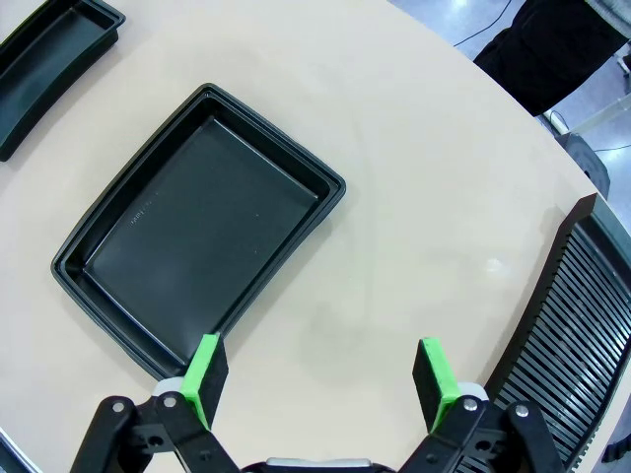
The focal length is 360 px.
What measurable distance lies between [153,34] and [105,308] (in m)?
0.27

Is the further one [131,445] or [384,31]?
[384,31]

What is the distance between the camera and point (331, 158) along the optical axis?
29.0 centimetres

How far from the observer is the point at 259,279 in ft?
0.78

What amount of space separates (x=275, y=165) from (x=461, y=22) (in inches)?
71.75

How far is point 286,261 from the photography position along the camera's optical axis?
0.27 meters

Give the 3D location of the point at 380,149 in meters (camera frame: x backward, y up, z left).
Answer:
(-0.297, 0.085, -0.057)

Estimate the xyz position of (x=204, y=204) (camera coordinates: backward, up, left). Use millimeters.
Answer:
(-264, 33, 86)

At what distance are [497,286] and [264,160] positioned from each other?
0.23m

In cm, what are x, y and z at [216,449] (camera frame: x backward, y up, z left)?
(-7.1, -4.7, 2.3)

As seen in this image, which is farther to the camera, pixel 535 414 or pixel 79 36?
pixel 79 36

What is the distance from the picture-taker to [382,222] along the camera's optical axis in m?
0.29

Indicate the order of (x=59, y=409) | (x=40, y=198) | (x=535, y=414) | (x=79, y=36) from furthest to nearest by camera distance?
(x=79, y=36) → (x=40, y=198) → (x=59, y=409) → (x=535, y=414)

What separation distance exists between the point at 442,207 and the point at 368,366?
0.15 metres

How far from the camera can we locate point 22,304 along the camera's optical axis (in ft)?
0.74

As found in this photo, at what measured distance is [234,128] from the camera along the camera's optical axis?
0.27m

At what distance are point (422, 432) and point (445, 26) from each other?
6.016 feet

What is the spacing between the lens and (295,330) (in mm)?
262

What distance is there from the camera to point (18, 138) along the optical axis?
23.5 cm

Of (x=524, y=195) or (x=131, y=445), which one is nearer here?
(x=131, y=445)

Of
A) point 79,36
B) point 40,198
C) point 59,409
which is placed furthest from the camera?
point 79,36

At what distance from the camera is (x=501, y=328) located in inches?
11.37

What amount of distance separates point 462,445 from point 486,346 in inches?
9.76
